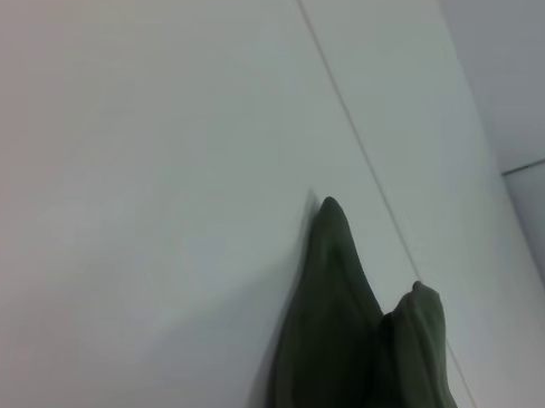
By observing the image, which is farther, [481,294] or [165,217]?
[481,294]

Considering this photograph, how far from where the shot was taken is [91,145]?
17.9 cm

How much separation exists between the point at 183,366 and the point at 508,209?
2.636 ft

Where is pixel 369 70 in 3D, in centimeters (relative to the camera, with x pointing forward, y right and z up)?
(47.6, 6.7, 9.3)

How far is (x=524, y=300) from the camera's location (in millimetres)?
771

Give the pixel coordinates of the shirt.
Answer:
(351, 363)

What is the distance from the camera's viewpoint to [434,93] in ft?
2.23

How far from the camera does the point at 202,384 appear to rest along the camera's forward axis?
0.622ft

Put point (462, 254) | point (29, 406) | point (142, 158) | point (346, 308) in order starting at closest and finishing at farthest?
point (29, 406) → point (142, 158) → point (346, 308) → point (462, 254)

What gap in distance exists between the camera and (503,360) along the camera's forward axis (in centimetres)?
57.2

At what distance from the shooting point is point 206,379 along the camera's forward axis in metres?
0.19

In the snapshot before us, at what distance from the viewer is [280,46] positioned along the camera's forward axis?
0.34 meters

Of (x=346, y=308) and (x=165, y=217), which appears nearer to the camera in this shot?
(x=165, y=217)

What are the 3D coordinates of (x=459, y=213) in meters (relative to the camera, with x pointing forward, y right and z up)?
(0.603, 0.165, -0.009)

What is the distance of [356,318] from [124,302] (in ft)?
0.43

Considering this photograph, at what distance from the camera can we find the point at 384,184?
42.1 centimetres

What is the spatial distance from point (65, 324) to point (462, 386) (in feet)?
1.13

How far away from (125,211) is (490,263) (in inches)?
21.46
